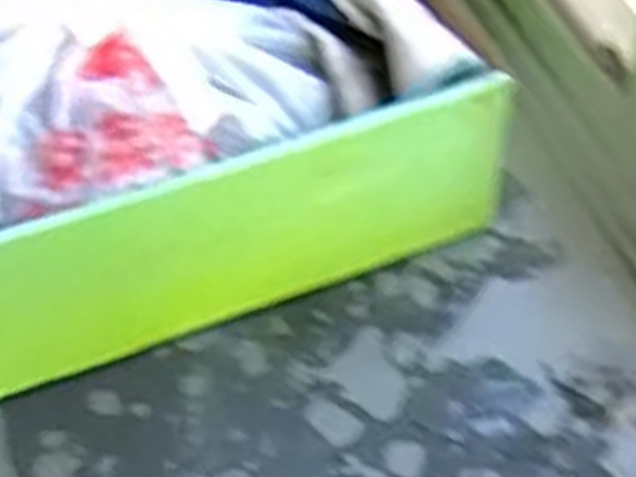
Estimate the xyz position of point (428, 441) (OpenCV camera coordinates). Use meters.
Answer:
(0.058, 0.107, 0.691)

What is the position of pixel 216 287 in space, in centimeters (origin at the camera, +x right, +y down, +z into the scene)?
(-5.6, 2.7, 73.3)

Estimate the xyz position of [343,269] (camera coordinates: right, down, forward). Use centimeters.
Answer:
(1.5, 1.8, 75.7)

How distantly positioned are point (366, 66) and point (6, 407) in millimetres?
266

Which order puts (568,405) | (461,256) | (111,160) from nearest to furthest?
(111,160) → (568,405) → (461,256)

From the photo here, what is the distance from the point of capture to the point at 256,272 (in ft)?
2.416

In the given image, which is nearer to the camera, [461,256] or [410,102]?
[410,102]

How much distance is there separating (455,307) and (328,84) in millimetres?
147

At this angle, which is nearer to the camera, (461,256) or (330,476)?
(330,476)

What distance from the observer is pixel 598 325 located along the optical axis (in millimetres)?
735

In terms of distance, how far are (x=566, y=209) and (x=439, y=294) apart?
0.310 ft

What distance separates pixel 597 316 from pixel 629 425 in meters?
0.070

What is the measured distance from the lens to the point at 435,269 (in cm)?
77.1

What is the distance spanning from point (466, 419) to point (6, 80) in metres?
0.293

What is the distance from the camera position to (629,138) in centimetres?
73.3

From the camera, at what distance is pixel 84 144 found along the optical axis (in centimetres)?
63.8

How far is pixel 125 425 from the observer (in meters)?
0.710

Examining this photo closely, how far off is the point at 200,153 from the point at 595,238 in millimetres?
242

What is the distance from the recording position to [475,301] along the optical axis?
755mm

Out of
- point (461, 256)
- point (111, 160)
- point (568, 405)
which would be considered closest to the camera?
point (111, 160)

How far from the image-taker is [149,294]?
72.3 cm

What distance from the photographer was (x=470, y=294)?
2.487 ft
